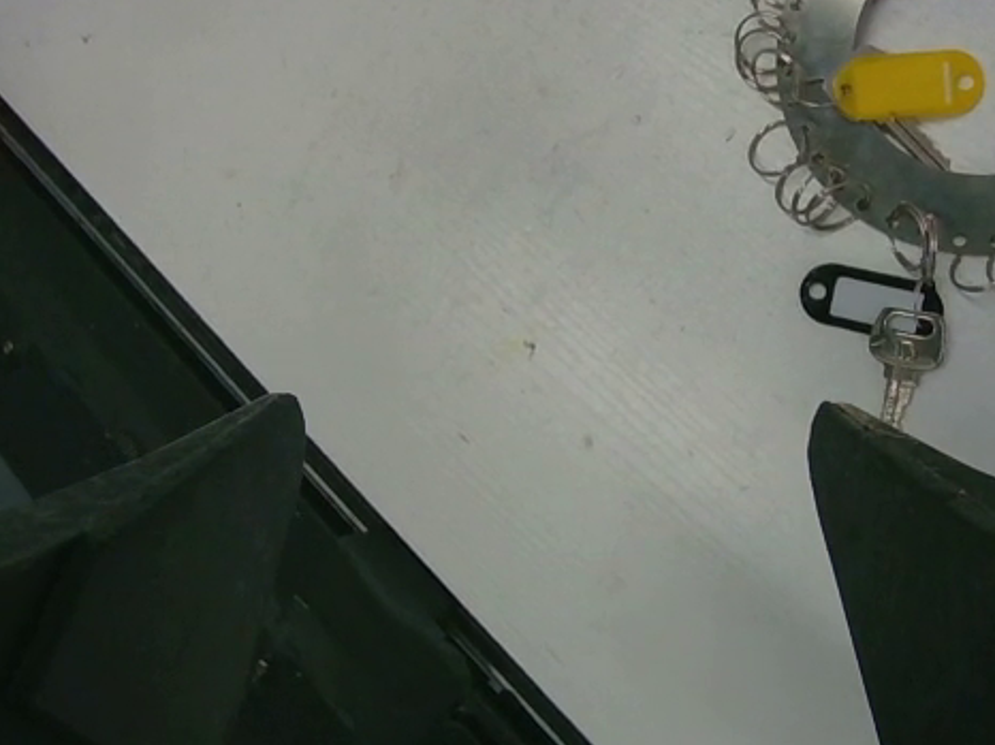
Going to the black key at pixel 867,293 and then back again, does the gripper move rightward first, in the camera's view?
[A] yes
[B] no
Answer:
A
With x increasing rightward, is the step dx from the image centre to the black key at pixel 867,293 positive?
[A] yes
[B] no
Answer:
A
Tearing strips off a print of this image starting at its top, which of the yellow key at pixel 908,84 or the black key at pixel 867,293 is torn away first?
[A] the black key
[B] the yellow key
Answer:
B
